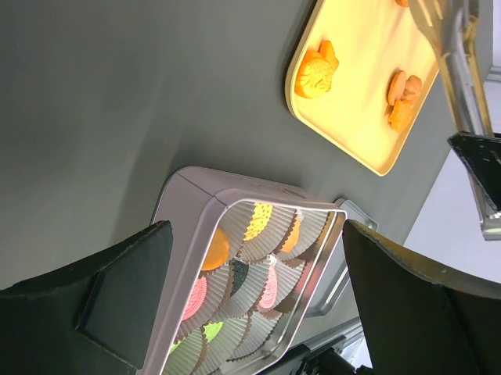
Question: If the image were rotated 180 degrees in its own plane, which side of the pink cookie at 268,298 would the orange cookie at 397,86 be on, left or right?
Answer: Left

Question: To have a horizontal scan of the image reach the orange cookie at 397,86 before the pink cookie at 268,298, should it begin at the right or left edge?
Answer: Right

